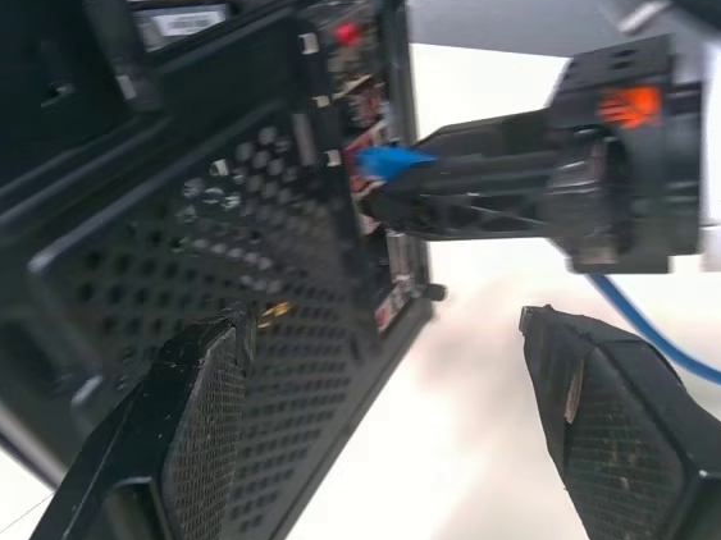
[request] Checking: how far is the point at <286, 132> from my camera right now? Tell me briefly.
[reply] The camera depth at the point at <286, 132> is 16.3 centimeters.
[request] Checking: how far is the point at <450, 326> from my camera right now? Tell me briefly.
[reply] The camera depth at the point at <450, 326> is 29.8 centimeters.
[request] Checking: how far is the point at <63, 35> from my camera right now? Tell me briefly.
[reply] The camera depth at the point at <63, 35> is 10.0 centimeters.
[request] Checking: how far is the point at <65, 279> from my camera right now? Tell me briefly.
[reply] The camera depth at the point at <65, 279> is 10.9 centimeters.
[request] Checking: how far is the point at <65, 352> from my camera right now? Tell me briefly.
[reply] The camera depth at the point at <65, 352> is 11.3 centimeters.
